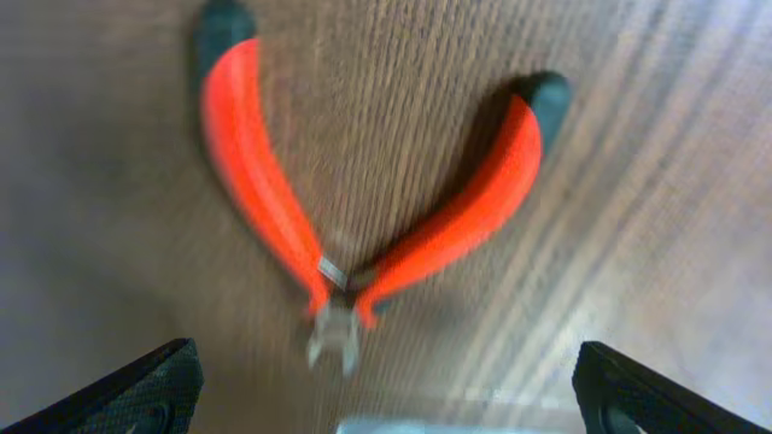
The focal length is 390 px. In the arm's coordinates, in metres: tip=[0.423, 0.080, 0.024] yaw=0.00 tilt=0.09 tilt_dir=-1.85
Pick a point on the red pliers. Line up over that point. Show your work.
Red pliers: at (480, 209)
Going straight down, the gripper lands at: (384, 293)
Offset right in the picture: about 0.025 m
Offset up in the picture: about 0.028 m
Picture right, in the arm's axes = (cos(yaw), sin(yaw)) = (cos(0.00), sin(0.00)) = (1.000, 0.000)
Picture up, in the arm's axes = (-sin(yaw), cos(yaw)) = (0.000, 1.000)
Move = offset right * picture right + offset up * picture up = 0.025 * (1.000, 0.000) + 0.028 * (0.000, 1.000) = (0.025, 0.028) m
New position = tip + move = (0.423, 0.080) + (0.025, 0.028) = (0.448, 0.108) m
Distance to move = sqrt(0.025^2 + 0.028^2) = 0.038 m
Already lined up (within 0.02 m)? 0.038 >= 0.02, so no
